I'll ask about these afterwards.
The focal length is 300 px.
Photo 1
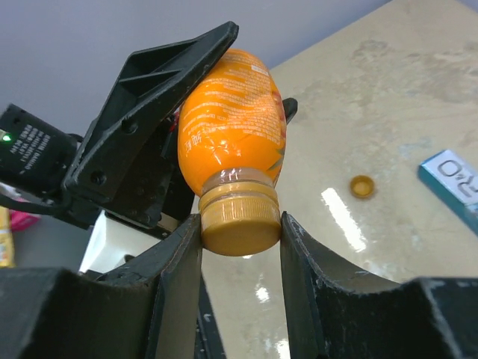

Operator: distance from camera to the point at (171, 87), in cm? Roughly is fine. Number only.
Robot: 16
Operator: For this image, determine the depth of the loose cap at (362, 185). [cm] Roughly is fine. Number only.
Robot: 51
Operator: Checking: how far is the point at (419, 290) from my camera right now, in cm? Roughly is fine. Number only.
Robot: 3
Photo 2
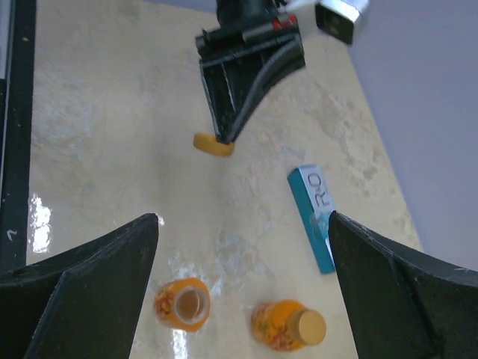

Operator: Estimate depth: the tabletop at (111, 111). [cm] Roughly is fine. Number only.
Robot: 48
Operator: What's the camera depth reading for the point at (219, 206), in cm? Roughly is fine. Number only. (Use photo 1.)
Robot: 13
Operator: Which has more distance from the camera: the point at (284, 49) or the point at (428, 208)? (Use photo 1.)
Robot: point at (284, 49)
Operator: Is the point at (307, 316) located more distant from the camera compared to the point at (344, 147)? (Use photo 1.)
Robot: No
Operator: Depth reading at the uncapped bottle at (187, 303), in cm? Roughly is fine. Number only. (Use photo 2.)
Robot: 31
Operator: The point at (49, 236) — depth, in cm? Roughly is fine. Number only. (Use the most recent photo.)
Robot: 38
